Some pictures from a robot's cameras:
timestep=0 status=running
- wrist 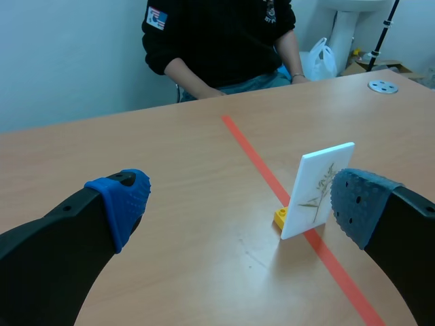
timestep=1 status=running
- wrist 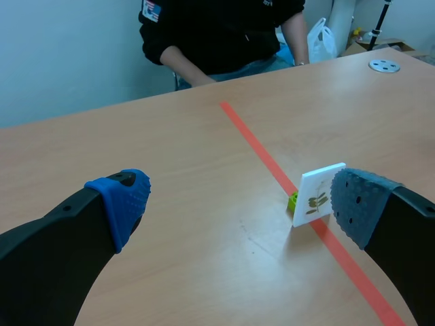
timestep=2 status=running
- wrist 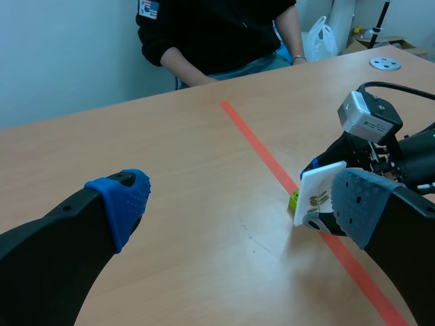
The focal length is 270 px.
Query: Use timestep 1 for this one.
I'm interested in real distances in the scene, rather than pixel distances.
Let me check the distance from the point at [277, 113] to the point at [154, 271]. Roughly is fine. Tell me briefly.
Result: It comes to 40 centimetres.
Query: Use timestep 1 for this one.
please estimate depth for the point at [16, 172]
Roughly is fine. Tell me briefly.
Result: Roughly 46 centimetres.
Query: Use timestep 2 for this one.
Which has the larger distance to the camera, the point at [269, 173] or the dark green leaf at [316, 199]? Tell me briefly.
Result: Farther: the point at [269, 173]
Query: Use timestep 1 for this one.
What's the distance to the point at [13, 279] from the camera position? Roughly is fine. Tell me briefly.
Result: It's 6 centimetres away.
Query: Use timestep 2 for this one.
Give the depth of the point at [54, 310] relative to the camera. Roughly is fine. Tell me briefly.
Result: Around 7 centimetres.
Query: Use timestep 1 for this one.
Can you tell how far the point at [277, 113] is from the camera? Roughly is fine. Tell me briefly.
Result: Estimated at 57 centimetres.
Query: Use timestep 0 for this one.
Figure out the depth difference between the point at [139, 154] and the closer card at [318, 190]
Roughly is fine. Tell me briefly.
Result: Just about 17 centimetres.
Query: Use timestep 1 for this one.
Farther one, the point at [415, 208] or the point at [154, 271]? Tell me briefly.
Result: The point at [154, 271] is deeper.
